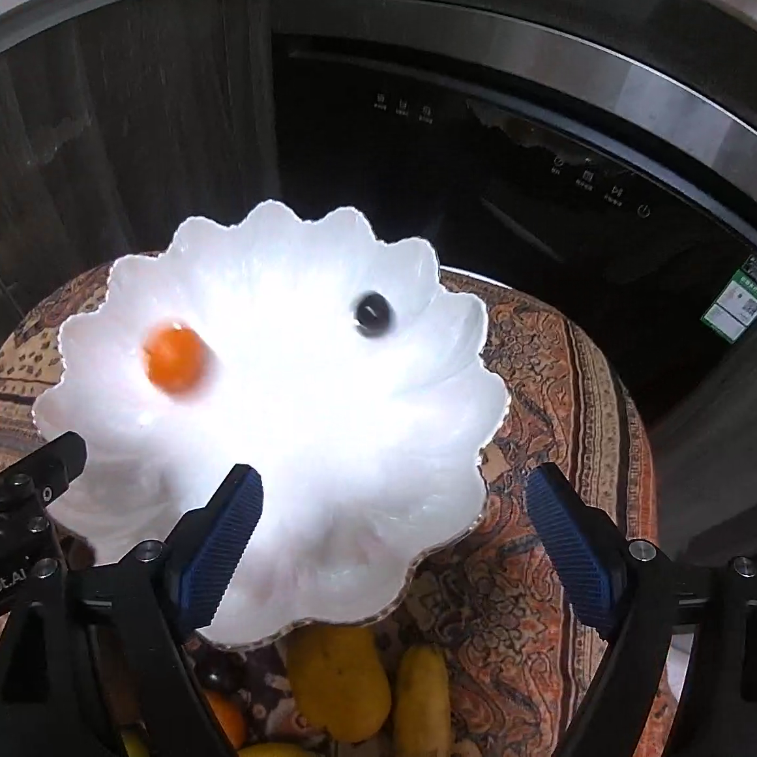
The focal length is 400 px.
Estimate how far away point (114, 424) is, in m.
0.215
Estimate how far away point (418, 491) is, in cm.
20.7
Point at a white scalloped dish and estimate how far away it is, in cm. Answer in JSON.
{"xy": [82, 327], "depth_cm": 21.2}
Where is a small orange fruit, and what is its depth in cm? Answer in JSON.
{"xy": [177, 360], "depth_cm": 23.1}
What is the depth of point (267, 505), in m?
0.217
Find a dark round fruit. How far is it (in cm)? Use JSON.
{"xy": [373, 312], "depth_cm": 27.8}
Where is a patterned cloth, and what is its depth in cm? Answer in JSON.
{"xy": [558, 405], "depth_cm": 27.6}
